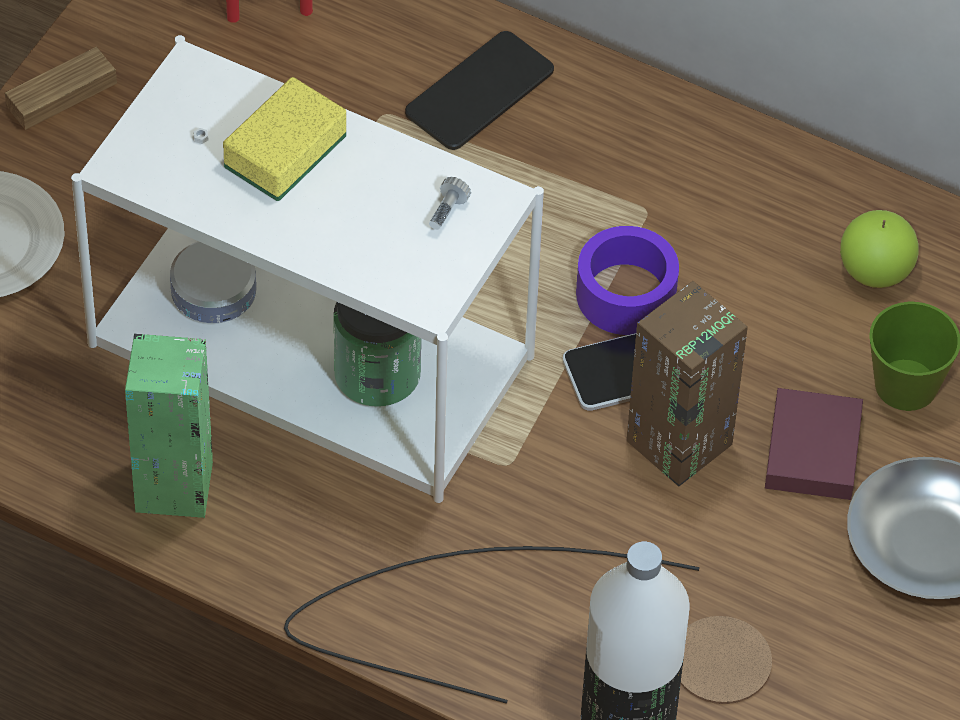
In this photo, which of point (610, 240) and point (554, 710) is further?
point (610, 240)

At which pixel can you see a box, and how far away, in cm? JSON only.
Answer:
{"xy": [686, 383], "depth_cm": 375.6}

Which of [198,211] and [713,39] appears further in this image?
[713,39]

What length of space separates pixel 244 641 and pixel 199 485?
2.337ft

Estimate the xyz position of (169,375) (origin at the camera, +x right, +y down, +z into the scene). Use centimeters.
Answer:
(-28.7, 1.4, 370.4)

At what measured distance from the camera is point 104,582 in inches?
178.72

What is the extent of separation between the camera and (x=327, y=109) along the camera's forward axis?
3.77 m

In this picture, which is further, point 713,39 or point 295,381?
point 713,39

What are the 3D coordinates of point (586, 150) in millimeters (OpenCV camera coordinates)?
(110, -216, 4134)

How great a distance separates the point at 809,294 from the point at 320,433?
20.60 inches

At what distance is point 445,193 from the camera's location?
3.75 meters

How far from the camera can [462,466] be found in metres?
3.90

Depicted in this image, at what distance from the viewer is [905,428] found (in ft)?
12.92

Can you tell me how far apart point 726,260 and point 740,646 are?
1.511ft

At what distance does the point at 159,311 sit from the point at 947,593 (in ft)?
2.72

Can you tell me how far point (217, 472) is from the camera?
153.15 inches

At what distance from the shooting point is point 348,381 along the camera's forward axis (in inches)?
153.34

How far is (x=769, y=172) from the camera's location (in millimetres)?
4122
